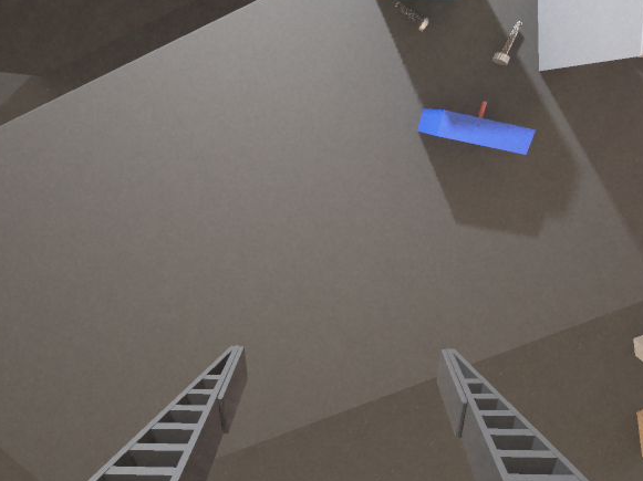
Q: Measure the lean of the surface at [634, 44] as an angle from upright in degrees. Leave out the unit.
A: 0
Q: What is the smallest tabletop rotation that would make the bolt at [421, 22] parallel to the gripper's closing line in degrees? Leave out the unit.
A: 32
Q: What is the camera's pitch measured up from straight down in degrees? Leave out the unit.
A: 22
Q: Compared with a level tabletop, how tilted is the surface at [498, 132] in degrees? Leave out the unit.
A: 0
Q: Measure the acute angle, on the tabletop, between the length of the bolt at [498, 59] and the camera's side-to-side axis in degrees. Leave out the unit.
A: 68
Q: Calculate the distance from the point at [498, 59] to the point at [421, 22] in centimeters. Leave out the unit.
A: 10.7
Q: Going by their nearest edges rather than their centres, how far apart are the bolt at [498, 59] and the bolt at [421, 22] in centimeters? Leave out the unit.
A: 9.4
